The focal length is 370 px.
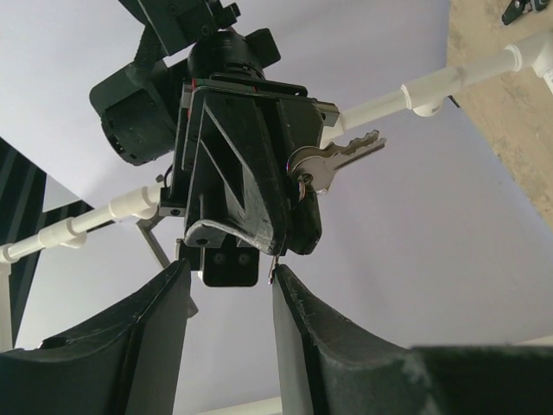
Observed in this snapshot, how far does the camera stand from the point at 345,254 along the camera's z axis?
755mm

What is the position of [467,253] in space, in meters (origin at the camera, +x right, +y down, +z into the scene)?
(0.341, 0.083, 0.686)

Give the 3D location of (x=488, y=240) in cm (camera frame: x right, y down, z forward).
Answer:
(37.8, 6.0, 68.7)

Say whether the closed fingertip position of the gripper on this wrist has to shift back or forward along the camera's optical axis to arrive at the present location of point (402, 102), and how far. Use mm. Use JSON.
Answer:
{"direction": "forward", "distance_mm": 332}

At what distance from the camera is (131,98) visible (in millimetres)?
249

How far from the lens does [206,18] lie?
0.698 ft

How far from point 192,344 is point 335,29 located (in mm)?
680

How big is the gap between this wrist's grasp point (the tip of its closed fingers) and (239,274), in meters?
0.124

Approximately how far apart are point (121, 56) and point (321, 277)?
1.866 feet

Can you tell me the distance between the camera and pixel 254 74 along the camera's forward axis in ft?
0.775

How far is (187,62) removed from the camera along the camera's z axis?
0.263 m

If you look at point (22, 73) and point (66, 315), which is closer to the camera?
point (22, 73)

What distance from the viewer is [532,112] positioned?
0.561m

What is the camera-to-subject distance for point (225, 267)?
265 millimetres

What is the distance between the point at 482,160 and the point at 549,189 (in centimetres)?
18.8

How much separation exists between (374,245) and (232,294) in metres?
0.309

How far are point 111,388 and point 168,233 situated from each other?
0.879 m

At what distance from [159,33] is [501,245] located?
0.677 meters

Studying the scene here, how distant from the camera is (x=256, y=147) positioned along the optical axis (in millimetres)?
145

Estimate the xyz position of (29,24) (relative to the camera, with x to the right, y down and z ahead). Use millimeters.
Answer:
(-418, -310, 596)

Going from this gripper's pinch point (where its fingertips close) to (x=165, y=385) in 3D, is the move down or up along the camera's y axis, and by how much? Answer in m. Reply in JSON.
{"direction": "down", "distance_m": 0.024}

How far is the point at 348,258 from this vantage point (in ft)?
2.455

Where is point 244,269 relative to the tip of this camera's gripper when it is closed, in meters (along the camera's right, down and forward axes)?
(-0.005, 0.019, 0.122)

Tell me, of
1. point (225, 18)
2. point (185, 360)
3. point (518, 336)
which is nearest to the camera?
point (225, 18)

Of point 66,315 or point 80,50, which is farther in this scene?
point 66,315

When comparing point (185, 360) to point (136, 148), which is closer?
point (136, 148)

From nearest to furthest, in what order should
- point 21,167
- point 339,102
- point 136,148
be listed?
point 136,148, point 339,102, point 21,167
